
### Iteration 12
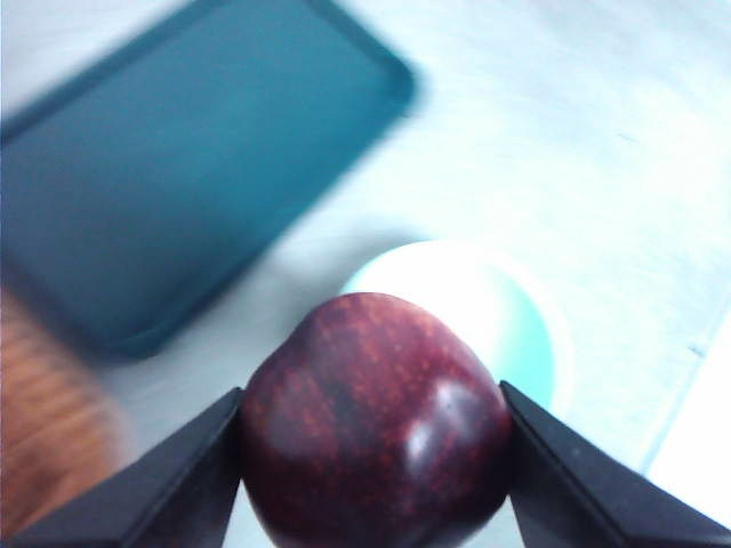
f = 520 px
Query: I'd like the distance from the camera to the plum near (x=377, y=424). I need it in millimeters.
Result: Approx. 94 mm
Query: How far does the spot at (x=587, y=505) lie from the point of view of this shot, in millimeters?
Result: Approx. 78 mm
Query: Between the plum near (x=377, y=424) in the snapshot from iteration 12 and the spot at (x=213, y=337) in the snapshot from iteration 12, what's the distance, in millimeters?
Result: Approx. 217 mm
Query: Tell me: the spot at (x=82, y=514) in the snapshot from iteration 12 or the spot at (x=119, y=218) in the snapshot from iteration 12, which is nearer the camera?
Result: The spot at (x=82, y=514) in the snapshot from iteration 12

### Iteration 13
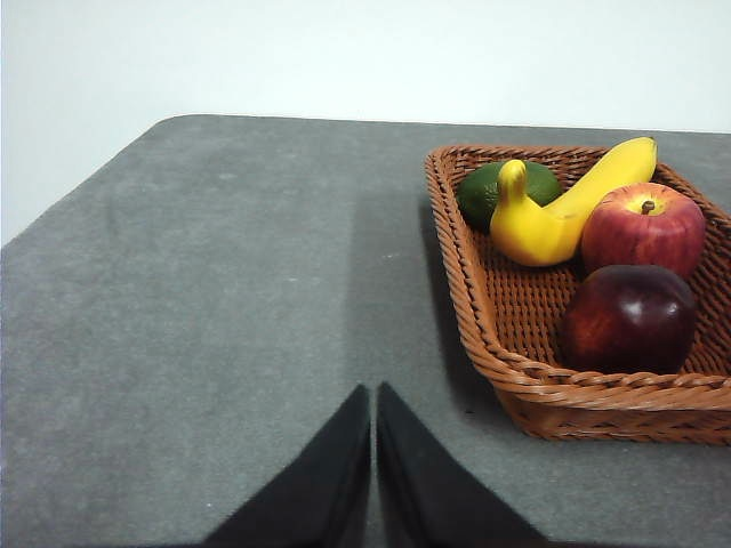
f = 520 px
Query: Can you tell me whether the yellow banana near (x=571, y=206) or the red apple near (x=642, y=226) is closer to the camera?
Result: The red apple
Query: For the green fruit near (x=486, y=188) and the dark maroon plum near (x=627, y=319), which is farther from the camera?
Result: The green fruit
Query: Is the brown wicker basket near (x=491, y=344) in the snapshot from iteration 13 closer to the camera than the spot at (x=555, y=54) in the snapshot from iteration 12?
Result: Yep
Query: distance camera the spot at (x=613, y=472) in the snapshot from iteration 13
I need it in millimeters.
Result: Approx. 247 mm

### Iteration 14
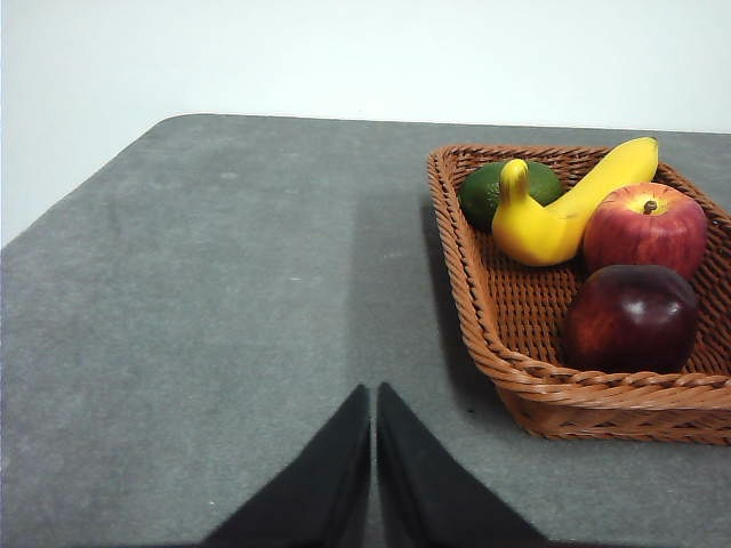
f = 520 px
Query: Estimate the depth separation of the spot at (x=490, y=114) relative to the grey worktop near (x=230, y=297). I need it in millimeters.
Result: Approx. 354 mm
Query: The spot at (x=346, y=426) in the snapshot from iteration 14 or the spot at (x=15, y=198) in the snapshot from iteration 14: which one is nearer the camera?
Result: The spot at (x=346, y=426) in the snapshot from iteration 14
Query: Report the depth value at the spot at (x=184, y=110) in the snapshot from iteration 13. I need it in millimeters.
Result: Approx. 690 mm
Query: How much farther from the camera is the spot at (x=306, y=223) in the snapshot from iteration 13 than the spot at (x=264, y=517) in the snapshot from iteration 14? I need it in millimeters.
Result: 372 mm
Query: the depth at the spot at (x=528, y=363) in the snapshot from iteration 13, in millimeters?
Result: Approx. 215 mm
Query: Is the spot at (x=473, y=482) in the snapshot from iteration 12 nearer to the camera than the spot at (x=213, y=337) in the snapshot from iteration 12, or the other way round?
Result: The spot at (x=473, y=482) in the snapshot from iteration 12
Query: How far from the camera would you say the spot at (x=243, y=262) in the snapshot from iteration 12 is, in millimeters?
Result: Approx. 304 mm
